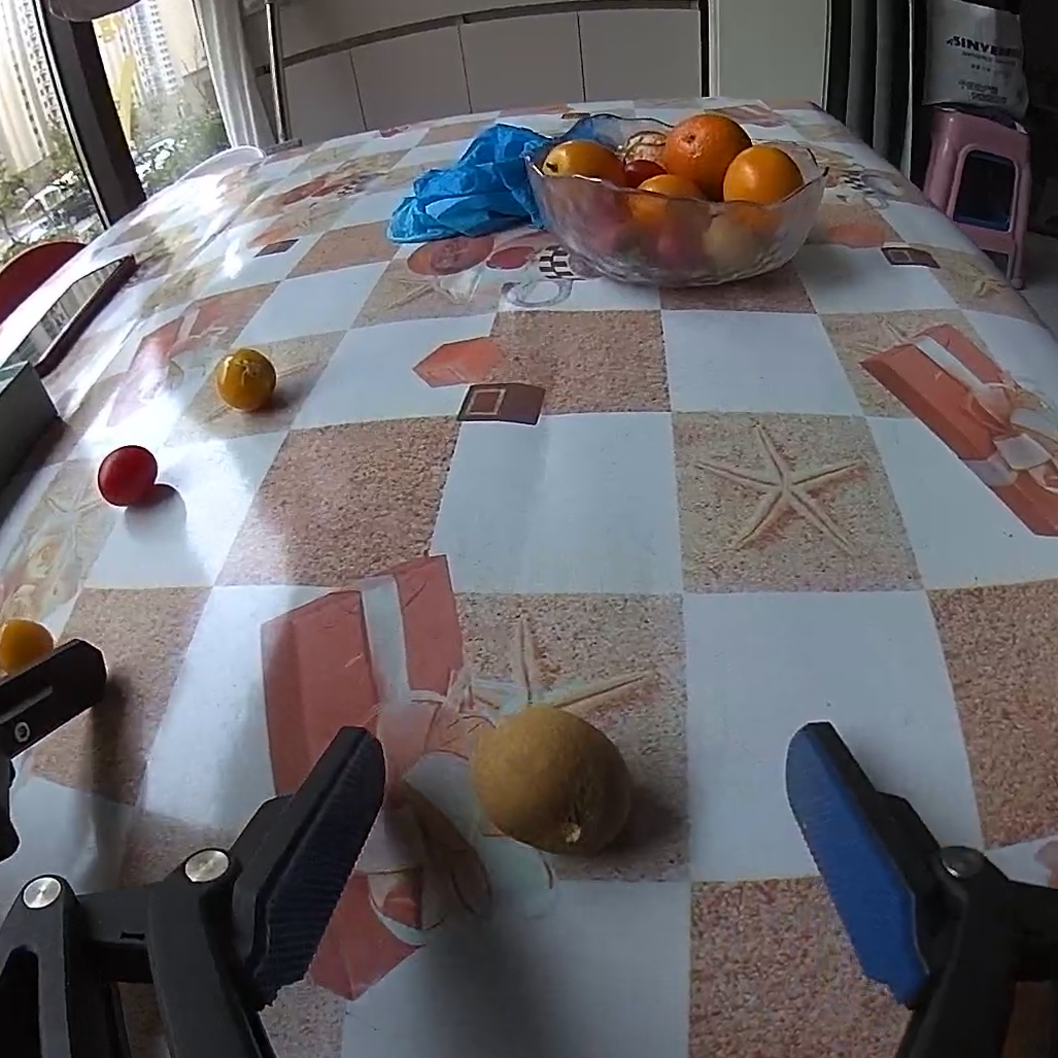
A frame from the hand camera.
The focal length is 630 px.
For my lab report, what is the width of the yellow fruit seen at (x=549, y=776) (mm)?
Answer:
29 millimetres.
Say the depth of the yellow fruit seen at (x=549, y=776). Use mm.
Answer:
100 millimetres.
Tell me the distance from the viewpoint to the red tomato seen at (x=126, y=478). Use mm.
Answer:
175 millimetres.
